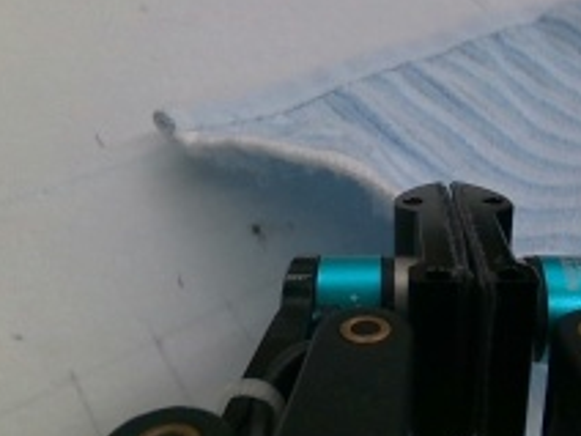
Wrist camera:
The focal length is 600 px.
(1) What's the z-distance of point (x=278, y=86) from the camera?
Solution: That's 9 in.
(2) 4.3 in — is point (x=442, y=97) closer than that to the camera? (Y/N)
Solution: N
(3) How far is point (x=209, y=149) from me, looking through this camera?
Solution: I'd say 7 in.
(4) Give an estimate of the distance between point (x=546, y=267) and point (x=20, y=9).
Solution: Roughly 8 in.
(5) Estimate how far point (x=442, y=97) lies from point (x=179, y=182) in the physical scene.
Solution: They're about 4 in apart.
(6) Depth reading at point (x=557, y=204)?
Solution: Estimated at 7 in.
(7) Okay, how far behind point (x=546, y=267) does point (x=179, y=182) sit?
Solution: Close to 4 in.
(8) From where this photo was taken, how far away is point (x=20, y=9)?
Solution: That's 9 in.
